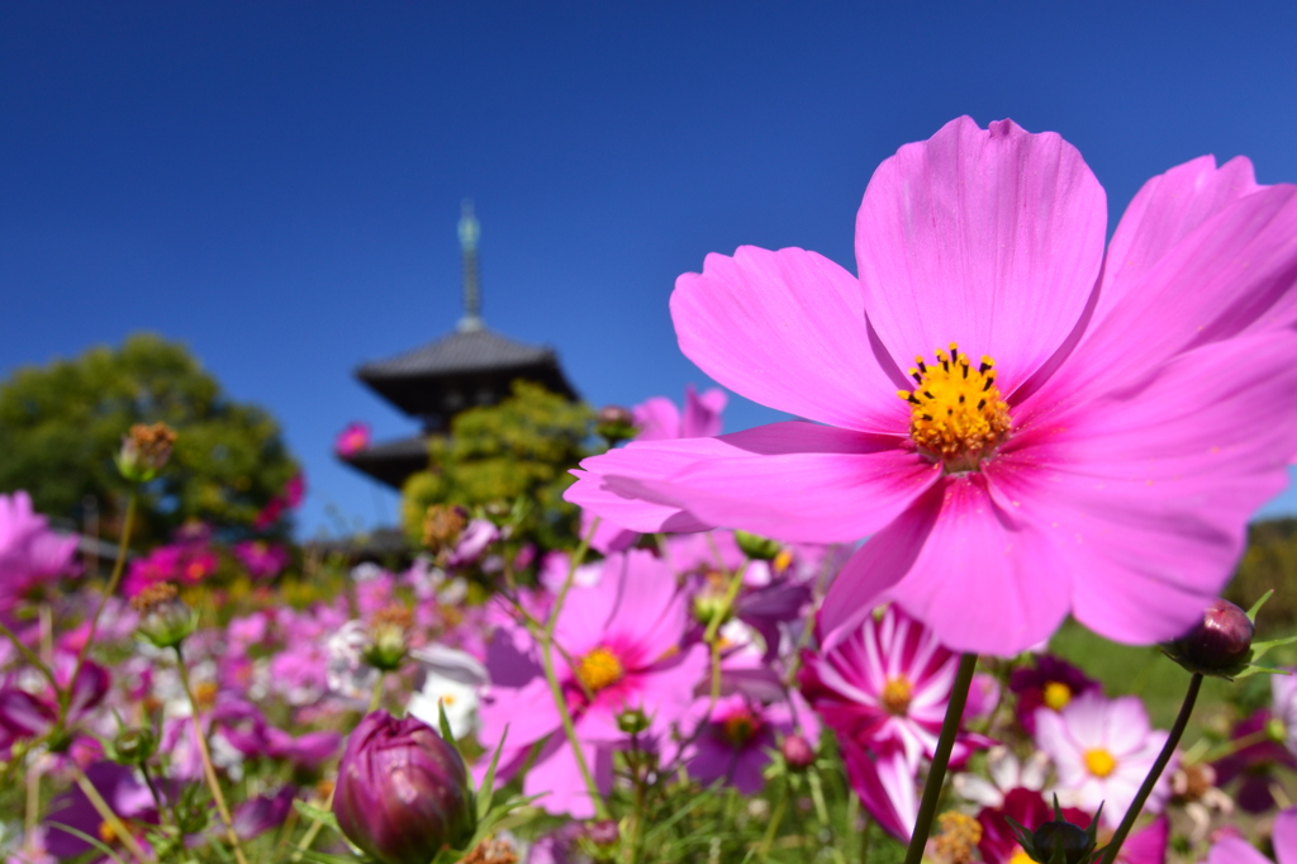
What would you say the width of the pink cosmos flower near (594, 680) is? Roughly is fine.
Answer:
Roughly 3 in.
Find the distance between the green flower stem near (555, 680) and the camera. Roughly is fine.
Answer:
Roughly 10 in.
